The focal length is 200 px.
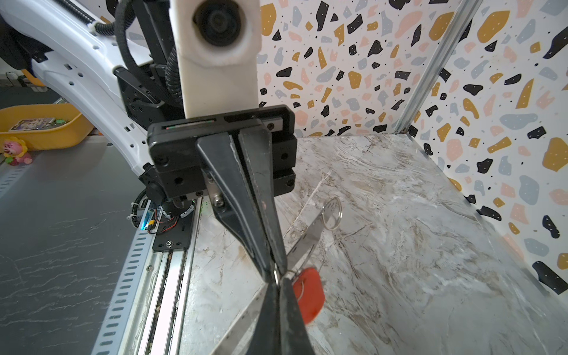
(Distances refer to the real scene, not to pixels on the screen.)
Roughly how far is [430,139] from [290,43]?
21.98 inches

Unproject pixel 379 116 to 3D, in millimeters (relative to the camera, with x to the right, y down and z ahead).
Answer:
(385, -212, 761)

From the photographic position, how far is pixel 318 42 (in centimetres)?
57.2

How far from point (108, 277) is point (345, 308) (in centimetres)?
44.9

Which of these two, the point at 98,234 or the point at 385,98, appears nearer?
the point at 98,234

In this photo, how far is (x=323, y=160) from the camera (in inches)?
24.59

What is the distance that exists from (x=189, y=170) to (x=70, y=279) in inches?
17.41

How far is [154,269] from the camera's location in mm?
389

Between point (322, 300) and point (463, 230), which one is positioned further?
point (463, 230)

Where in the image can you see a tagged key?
(308, 293)

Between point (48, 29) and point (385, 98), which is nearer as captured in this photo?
point (48, 29)

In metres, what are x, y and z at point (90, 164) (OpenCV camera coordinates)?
(-0.526, -0.030, 0.554)

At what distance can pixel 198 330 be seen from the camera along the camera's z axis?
333mm

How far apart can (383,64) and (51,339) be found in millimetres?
954

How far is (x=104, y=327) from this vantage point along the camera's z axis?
32.7 cm

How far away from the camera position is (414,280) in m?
0.407

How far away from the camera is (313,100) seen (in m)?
0.686

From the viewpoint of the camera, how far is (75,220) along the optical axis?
44.4cm
